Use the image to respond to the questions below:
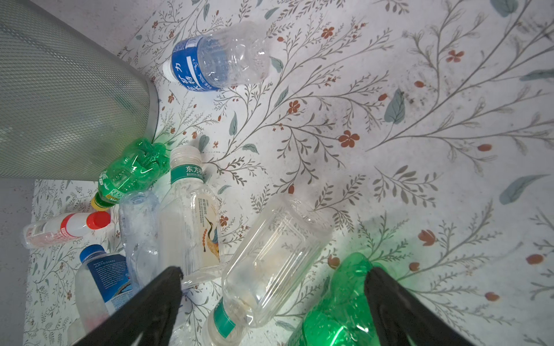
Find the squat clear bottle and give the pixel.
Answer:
(270, 263)

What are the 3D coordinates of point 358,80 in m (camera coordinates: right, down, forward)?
(0.090, -0.089, 0.208)

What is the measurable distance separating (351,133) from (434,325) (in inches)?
6.56

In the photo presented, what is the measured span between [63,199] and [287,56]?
0.640 metres

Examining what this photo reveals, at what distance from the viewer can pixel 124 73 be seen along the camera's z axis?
1.039 ft

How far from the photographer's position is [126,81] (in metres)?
0.316

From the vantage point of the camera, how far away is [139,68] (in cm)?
41.9

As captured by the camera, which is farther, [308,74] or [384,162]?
[308,74]

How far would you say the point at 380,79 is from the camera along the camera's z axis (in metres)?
0.199

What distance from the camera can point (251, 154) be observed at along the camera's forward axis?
25.6cm

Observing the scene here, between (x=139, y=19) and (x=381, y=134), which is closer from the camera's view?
(x=381, y=134)

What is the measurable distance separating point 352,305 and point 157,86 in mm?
443

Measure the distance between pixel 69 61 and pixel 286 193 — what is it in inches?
12.53

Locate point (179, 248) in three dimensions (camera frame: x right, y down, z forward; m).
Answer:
(-0.103, 0.079, 0.208)

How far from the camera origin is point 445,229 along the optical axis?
0.158 metres

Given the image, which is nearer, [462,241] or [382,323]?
[382,323]

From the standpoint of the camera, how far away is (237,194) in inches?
10.10

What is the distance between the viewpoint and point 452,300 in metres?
0.151
